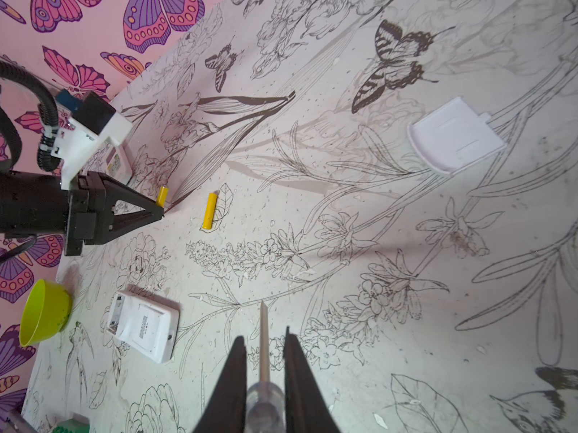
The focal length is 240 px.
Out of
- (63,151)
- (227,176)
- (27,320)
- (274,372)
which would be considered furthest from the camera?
(27,320)

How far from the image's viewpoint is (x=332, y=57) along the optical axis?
10.43 inches

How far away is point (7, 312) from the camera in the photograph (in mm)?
495

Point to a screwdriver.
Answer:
(262, 318)

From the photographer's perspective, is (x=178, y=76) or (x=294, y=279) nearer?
(x=294, y=279)

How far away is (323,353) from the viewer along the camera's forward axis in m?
0.199

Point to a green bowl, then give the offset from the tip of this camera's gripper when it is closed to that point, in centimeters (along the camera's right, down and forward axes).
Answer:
(43, 314), offset (-42.4, 11.6, 29.9)

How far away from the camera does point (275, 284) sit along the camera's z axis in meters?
0.234

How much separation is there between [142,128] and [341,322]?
1.649 ft

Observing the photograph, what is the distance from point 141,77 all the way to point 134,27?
0.304 ft

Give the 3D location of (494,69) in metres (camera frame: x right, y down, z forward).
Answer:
(0.145, -0.099, 0.188)

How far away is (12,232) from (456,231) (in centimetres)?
36.3

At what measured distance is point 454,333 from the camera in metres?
0.165

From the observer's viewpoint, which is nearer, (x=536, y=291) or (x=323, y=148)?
(x=536, y=291)

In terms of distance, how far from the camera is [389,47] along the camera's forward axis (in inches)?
9.20

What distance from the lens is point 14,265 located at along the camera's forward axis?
0.514m

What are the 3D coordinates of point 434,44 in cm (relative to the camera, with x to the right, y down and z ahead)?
(12.0, -13.5, 21.4)

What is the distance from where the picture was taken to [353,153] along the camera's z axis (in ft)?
0.742

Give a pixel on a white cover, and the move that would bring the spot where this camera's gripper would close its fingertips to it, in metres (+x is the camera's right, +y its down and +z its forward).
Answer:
[457,141], offset (0.130, -0.099, 0.092)

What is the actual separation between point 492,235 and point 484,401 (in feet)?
0.293
